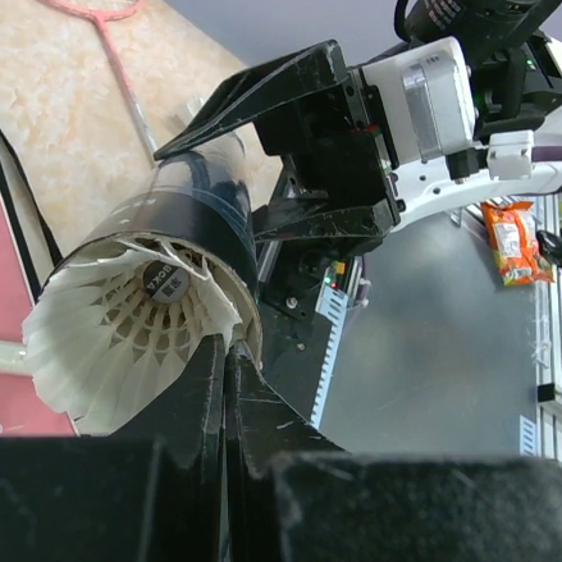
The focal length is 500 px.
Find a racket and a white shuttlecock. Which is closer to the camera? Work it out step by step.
Racket: pixel (101, 3), depth ~ 62.5 cm
White shuttlecock: pixel (115, 327), depth ~ 17.6 cm
Comparison: 17.6 < 62.5
Answer: white shuttlecock
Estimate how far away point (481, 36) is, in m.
0.28
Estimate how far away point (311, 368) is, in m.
0.58
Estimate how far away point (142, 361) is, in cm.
17.4
